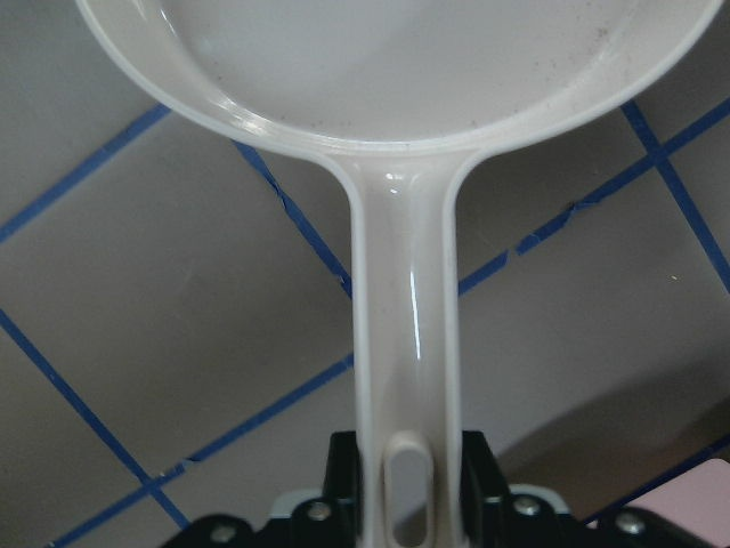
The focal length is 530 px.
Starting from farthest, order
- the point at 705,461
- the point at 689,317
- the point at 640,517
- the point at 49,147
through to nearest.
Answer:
the point at 705,461
the point at 689,317
the point at 49,147
the point at 640,517

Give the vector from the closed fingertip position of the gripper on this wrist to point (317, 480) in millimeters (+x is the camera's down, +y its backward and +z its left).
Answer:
(110, -274, 52)

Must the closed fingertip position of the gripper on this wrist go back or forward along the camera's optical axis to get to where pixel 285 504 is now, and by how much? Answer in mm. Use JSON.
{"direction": "back", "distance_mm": 40}

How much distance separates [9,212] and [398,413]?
0.354 meters

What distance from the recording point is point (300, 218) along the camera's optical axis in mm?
383

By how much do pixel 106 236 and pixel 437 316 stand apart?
0.308 m

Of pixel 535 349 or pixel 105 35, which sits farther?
pixel 535 349

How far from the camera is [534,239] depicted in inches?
15.36

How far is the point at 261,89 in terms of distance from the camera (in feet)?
0.708

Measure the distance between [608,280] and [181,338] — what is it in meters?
0.326

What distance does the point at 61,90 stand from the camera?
14.13 inches

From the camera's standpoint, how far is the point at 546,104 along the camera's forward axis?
0.659ft

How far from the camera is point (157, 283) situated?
0.392 metres

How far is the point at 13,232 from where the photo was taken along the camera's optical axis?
14.96 inches

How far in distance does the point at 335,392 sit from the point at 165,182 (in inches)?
7.92

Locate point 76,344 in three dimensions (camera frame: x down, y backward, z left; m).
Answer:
(0.052, -0.401, 0.219)

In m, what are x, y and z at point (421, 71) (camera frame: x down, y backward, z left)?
(-0.083, -0.214, -0.022)

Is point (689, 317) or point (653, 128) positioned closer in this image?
point (653, 128)

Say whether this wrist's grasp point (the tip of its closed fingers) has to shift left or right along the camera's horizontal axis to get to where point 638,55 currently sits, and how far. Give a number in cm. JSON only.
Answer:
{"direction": "right", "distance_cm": 8.1}

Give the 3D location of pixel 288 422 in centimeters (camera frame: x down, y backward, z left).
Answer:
(11.7, -42.2, 6.2)

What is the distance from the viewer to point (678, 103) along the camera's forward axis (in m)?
0.364

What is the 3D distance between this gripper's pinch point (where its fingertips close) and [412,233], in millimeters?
71

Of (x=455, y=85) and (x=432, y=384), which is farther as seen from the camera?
(x=455, y=85)

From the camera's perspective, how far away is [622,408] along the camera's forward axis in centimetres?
42.4

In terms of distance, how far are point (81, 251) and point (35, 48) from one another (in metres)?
0.139

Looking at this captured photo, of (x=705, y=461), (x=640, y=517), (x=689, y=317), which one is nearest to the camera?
(x=640, y=517)

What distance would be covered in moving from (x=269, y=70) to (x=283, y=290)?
0.204 metres
